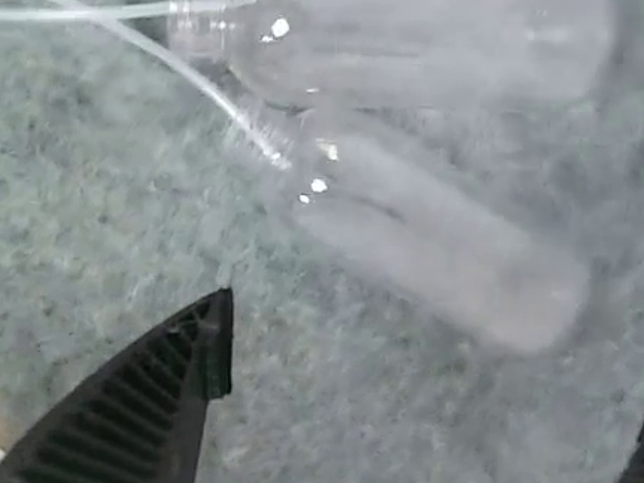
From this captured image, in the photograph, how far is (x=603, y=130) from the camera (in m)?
0.228

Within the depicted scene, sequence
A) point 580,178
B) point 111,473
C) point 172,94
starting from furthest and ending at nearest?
point 580,178, point 172,94, point 111,473

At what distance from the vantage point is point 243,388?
237mm

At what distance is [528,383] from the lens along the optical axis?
0.254 m

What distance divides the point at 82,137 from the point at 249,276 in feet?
0.225

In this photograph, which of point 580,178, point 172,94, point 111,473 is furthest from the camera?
point 580,178

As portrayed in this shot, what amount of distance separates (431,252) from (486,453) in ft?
0.279

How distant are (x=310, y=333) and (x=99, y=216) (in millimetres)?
81

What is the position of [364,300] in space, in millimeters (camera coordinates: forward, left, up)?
(233, -15, -20)

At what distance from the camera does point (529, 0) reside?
0.687ft

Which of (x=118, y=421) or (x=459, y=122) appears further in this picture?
(x=459, y=122)

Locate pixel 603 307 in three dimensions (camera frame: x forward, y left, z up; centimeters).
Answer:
(25.0, -10.2, -2.4)

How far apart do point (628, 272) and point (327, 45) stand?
0.137m

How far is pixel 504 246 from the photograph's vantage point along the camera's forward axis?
9.27 inches

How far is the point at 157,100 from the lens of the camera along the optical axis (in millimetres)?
199

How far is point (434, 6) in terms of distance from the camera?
0.672 feet

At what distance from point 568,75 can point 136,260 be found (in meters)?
0.153

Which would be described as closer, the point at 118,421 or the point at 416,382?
the point at 118,421

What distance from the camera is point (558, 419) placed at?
261 millimetres

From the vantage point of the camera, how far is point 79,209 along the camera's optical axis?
0.208 m

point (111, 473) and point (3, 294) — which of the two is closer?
point (111, 473)

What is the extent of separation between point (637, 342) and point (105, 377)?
8.49 inches

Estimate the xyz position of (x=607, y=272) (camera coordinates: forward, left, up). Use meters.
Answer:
(0.245, -0.102, -0.011)
